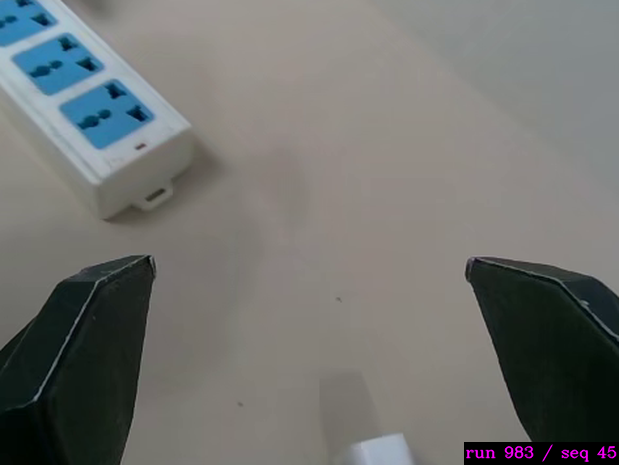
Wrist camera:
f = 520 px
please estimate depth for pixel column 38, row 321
6.6 cm from the camera.
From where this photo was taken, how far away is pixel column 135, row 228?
The camera is 24.8 cm from pixel column 135, row 228.
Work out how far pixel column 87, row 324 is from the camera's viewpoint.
6.7 cm or so.
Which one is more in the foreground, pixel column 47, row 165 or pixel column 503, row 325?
Pixel column 503, row 325 is nearer the lens.
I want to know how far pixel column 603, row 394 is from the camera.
It's 7.0 cm away.
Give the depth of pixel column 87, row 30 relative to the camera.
Around 26.0 cm.
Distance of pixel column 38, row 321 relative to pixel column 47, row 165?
Approximately 21.7 cm.
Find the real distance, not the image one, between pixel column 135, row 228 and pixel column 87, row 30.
They're about 10.9 cm apart.
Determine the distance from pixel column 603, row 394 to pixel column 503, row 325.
2.5 cm
